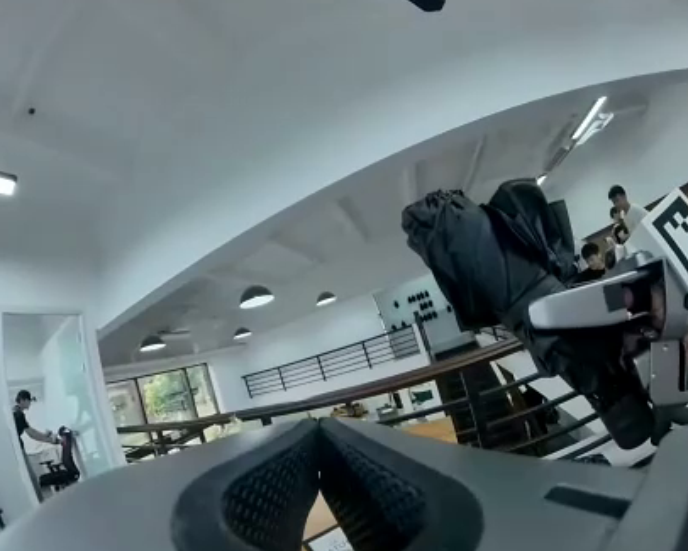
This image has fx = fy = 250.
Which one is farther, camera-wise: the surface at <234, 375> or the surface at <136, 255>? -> surface at <234, 375>
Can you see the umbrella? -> yes
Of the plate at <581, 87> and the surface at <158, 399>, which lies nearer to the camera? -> no plate visible
